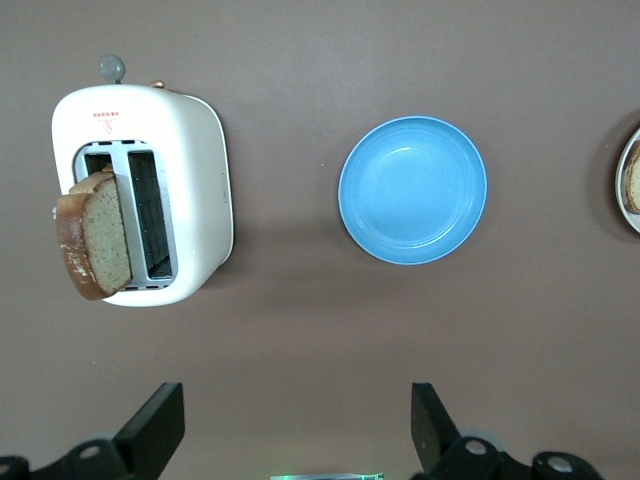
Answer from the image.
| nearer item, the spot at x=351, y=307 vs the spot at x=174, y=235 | The spot at x=174, y=235. |
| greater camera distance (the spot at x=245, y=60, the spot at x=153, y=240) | The spot at x=245, y=60. |
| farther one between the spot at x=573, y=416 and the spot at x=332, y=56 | The spot at x=573, y=416. |
